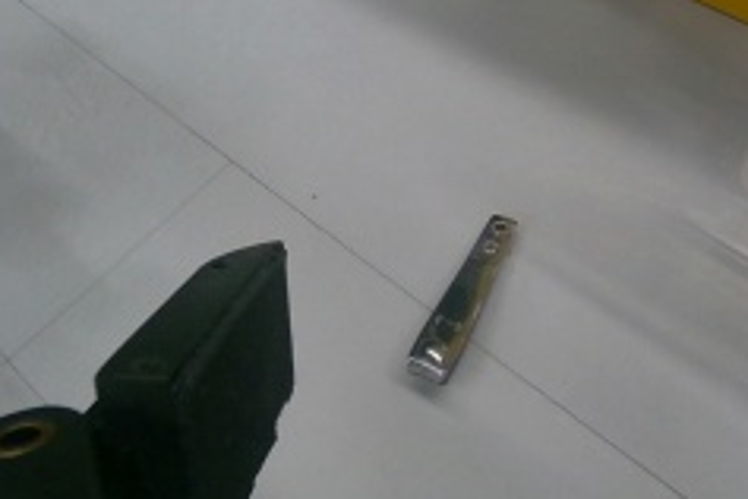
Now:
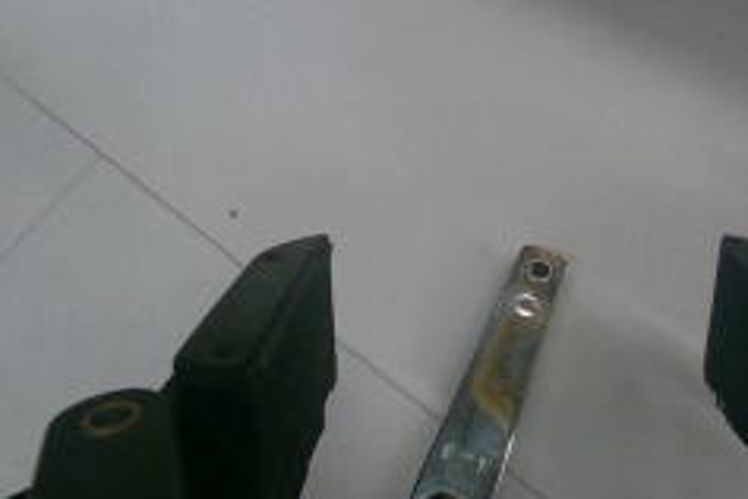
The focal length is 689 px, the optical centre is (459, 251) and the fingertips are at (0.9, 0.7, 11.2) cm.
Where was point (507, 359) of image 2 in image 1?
[477, 275]
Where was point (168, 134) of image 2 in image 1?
[275, 149]
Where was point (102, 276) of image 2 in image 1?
[231, 231]
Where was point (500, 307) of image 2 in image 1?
[475, 251]
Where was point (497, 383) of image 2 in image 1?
[470, 286]
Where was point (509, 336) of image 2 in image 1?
[480, 263]
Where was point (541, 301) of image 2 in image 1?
[500, 244]
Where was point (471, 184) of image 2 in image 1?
[462, 181]
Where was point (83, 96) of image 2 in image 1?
[221, 126]
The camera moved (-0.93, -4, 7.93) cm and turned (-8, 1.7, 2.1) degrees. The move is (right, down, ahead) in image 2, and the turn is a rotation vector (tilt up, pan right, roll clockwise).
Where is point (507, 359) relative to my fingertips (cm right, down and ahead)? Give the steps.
In image 1: (477, 275)
Lens distortion: small
Without the rotation = (477, 275) rotated by (8, -1.7, -2.1) degrees = (456, 178)
Disparity in y = 178 - 359 = -181 px
Pixels from centre = 178 - 251 = -73 px
Depth = (focal length · move down - pixels from centre · move ahead) / disparity = (689 · (-4) - (-73) · 7.93) / (-181) = (-2756 - (-578.89)) / (-181) = -2177.11 / (-181) = 12.0 cm
Right of the camera = (x - centre x) · depth / focal length = (507 - 459) · 12.0 / 689 = 0.8 cm
Down from the camera = (y - centre y) · depth / focal length = (359 - 251) · 12.0 / 689 = 1.9 cm
Offset = (right, down, depth) - fingertips = (0.8, 1.9, 12.0) - (0.9, 0.7, 11.2) = (-0.1, 1.2, 0.8) cm
Is that point where the fingertips would close? maybe
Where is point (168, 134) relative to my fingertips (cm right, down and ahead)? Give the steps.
In image 1: (275, 149)
Lens distortion: small
Without the rotation = (275, 149) rotated by (8, -1.7, -2.1) degrees = (241, 54)
Disparity in y = 54 - 134 = -80 px
Pixels from centre = 54 - 251 = -197 px
Depth = (focal length · move down - pixels from centre · move ahead) / disparity = (689 · (-4) - (-197) · 7.93) / (-80) = (-2756 - (-1562.21)) / (-80) = -1193.79 / (-80) = 14.9 cm
Right of the camera = (x - centre x) · depth / focal length = (168 - 459) · 14.9 / 689 = -6.3 cm
Down from the camera = (y - centre y) · depth / focal length = (134 - 251) · 14.9 / 689 = -2.5 cm
Offset = (right, down, depth) - fingertips = (-6.3, -2.5, 14.9) - (0.9, 0.7, 11.2) = (-7.2, -3.2, 3.7) cm
Is that point where the fingertips would close? no
